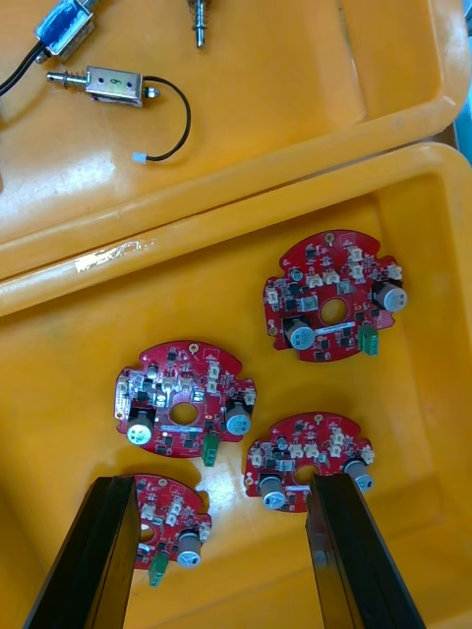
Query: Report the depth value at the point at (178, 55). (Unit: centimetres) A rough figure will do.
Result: 22 cm
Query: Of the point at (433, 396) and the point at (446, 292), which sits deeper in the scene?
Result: The point at (433, 396)
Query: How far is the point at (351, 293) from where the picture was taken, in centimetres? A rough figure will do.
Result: 25 cm
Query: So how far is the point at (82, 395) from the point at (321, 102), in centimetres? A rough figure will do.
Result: 24 cm
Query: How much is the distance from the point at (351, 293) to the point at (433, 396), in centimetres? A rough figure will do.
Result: 9 cm
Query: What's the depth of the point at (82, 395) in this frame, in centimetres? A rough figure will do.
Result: 25 cm
